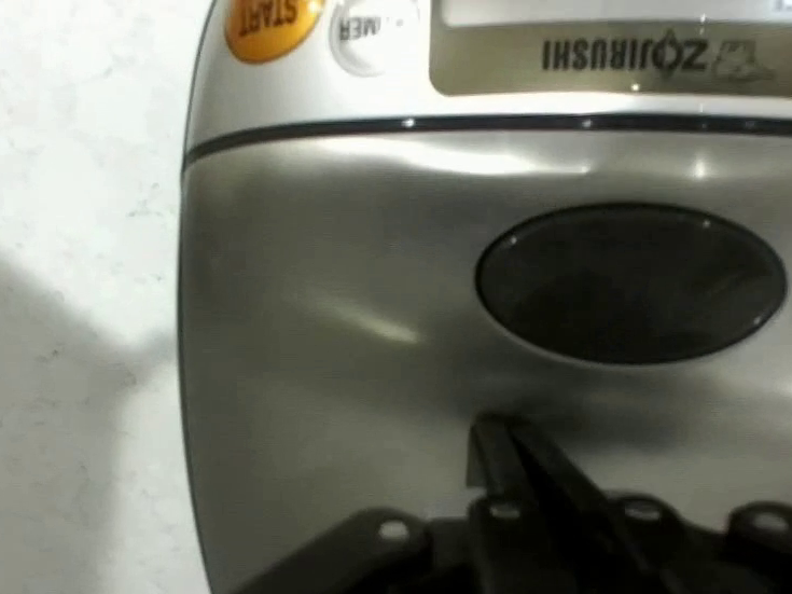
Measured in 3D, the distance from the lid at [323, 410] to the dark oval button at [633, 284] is 0.077 m.
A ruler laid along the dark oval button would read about 0.062 m.
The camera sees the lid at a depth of 0.194 m.
